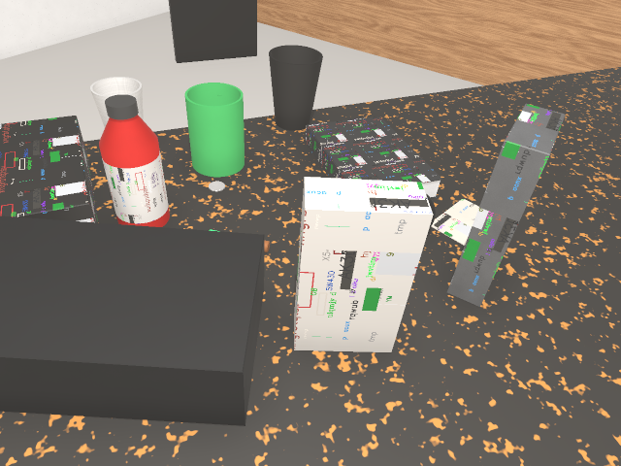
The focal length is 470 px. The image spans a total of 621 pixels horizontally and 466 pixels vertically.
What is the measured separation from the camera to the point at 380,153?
2.174 feet

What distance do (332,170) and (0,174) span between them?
1.278 ft

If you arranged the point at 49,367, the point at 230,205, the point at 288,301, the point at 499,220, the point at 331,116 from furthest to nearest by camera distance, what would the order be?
the point at 331,116 > the point at 230,205 > the point at 288,301 > the point at 499,220 > the point at 49,367

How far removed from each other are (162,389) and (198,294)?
7.6 cm

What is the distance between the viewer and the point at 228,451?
14.33 inches

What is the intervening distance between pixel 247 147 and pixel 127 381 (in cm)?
43.9

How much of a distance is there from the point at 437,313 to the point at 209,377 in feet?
0.830

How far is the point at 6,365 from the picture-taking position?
33.3cm

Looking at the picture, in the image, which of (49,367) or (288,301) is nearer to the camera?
(49,367)

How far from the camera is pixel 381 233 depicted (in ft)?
1.139

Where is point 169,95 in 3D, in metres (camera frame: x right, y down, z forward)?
(-0.787, -0.766, 2.632)

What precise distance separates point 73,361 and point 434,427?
28.4cm

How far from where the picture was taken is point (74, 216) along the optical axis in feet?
1.579

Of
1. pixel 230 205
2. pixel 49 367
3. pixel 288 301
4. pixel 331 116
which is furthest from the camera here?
pixel 331 116

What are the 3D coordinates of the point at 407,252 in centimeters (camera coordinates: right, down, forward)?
(7.4, 1.5, 36.1)

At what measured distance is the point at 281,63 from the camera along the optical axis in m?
0.680

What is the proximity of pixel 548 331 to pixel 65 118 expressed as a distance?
24.45 inches

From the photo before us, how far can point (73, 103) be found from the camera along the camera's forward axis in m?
2.484

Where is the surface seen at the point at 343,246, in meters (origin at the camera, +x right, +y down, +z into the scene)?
(0.025, 0.010, 0.355)

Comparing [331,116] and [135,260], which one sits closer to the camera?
[135,260]

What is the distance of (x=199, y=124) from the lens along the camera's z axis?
1.957 feet

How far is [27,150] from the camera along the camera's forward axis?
544 mm

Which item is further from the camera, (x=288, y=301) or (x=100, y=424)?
(x=288, y=301)
